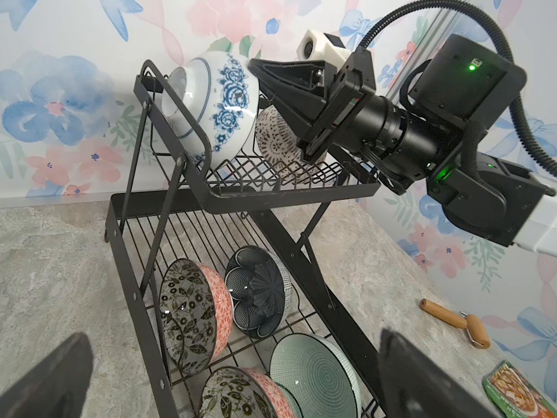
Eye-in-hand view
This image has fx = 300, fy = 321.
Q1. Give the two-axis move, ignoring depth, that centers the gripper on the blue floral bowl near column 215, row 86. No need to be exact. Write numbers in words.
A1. Left by two centimetres, up by three centimetres.

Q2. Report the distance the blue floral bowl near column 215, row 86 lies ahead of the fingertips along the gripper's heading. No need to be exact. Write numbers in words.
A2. Twenty-one centimetres.

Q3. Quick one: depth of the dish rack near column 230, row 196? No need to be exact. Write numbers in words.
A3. Twenty-four centimetres.

